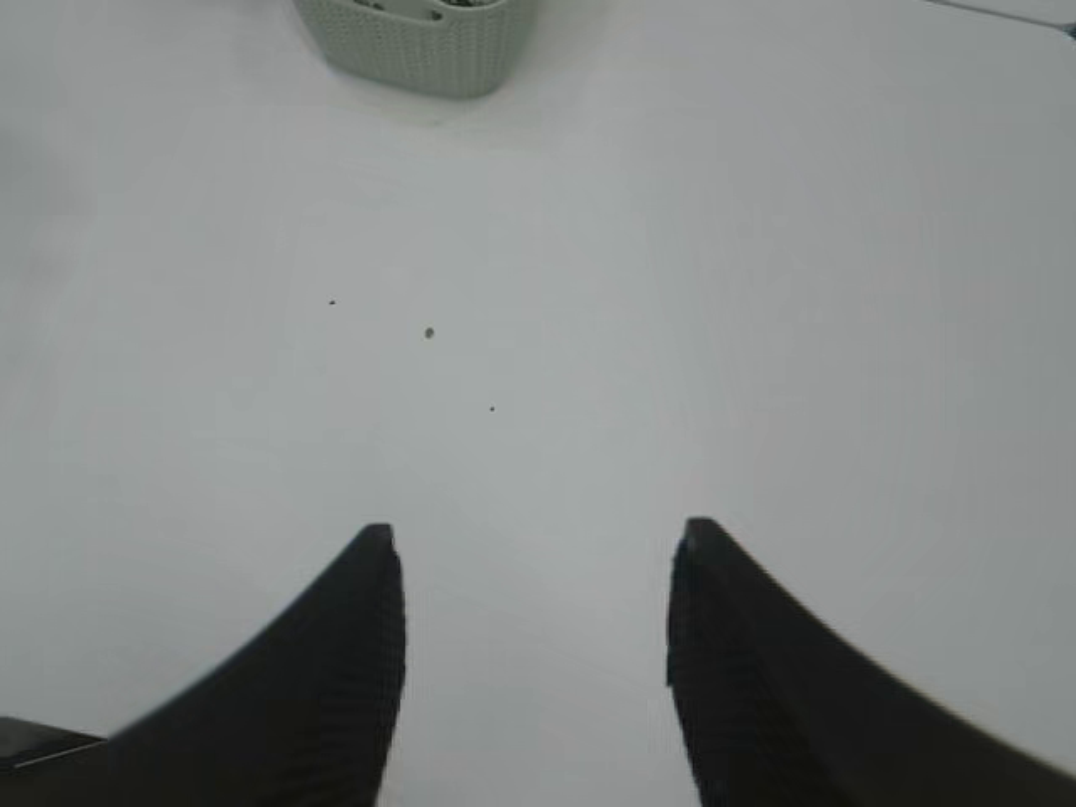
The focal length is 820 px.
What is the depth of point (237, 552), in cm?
42.4
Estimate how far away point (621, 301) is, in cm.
49.1
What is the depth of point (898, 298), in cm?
50.3
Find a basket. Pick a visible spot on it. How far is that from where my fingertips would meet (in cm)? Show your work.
Where the fingertips would meet: pixel (533, 544), depth ≈ 12.1 cm
Basket: pixel (454, 49), depth ≈ 47.9 cm
Ahead = object depth − fingertip depth = 47.9 − 12.1 = 35.8 cm
Right of the fingertips ≈ -4.9 cm
Down from the fingertips ≈ -21.2 cm
Straight-line distance = √(ahead² + right² + down²) = √(35.8² + (-4.9)² + (-21.2)²) = 41.9 cm
